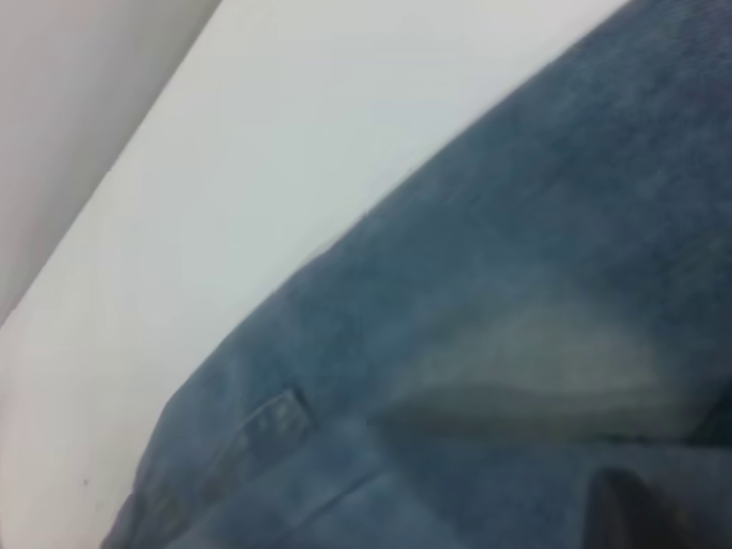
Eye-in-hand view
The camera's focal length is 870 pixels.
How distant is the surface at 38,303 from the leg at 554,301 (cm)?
50.1 cm
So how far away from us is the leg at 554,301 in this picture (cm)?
23.8 cm
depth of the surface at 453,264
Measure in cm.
27.0 cm
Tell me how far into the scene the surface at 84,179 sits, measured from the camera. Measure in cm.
53.6 cm
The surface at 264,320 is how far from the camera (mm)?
365 mm
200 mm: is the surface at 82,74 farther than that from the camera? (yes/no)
yes
